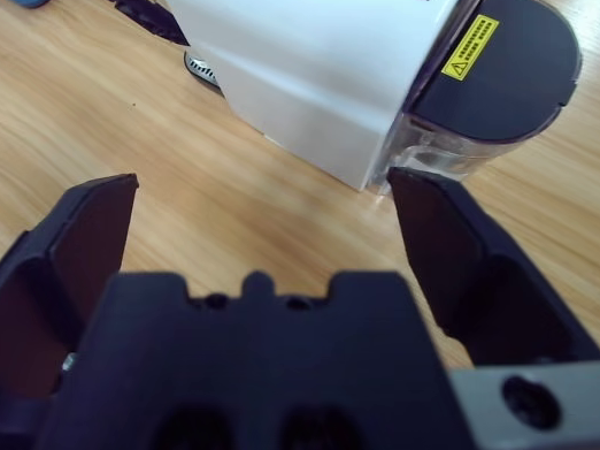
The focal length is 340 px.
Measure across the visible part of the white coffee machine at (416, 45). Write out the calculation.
Actual size ≈ 26.0 cm
Edge pixels: (190, 45), (577, 45)
Size in the image = 577 - 190 = 387 px
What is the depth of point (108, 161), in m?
0.421
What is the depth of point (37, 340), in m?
0.073
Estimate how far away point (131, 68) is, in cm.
45.2
